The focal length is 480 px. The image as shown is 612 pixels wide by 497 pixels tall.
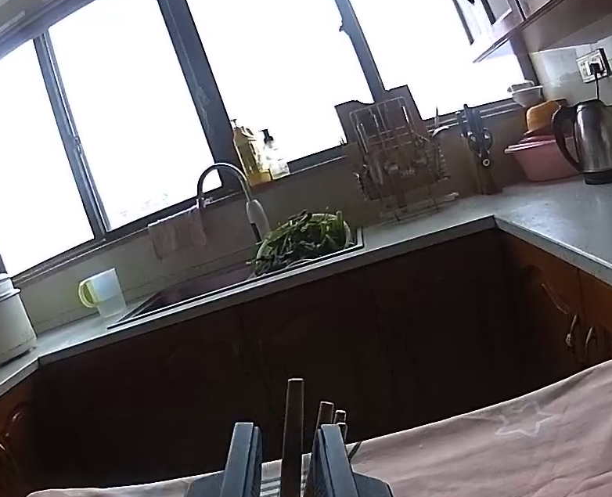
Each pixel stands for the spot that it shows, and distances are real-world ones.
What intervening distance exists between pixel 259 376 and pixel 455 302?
0.564m

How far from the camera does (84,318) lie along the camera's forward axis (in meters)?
1.822

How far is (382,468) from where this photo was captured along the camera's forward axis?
41.2 cm

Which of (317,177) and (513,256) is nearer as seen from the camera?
(513,256)

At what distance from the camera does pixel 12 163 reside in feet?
6.773

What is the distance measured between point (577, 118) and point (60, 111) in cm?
206.9

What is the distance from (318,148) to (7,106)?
1572 millimetres

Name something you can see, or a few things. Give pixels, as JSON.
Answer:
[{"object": "wooden chopstick", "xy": [291, 480]}]

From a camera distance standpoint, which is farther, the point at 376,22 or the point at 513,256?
the point at 376,22

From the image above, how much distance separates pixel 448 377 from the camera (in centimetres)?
123.5

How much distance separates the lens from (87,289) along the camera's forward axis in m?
1.628

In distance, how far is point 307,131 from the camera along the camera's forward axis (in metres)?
1.915

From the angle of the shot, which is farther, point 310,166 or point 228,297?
point 310,166

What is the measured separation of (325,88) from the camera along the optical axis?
1890mm

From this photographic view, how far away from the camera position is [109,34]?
1936 mm

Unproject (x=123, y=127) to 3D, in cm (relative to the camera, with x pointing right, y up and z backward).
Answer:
(-80.2, 55.7, -200.4)

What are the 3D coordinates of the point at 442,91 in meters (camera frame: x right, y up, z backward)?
(0.550, 0.645, -1.828)

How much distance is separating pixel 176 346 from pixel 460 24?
1.489 metres
